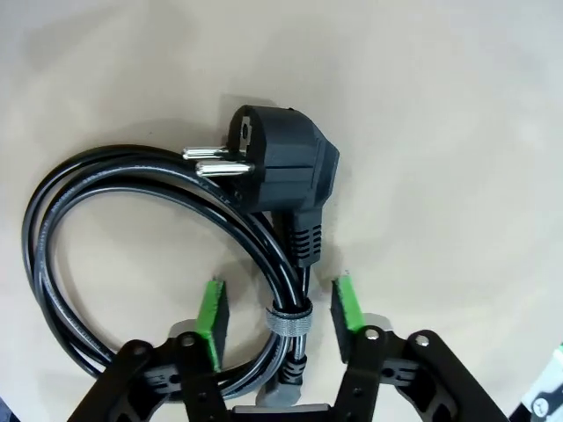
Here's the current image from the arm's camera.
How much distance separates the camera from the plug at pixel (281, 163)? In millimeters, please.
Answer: 96 mm
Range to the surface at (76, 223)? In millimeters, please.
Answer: 134 mm
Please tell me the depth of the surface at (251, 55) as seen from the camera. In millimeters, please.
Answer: 113 mm
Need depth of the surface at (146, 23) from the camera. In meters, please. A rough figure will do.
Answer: 0.10 m
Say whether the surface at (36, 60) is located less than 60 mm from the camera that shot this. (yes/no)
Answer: no
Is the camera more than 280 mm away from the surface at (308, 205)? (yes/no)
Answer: no
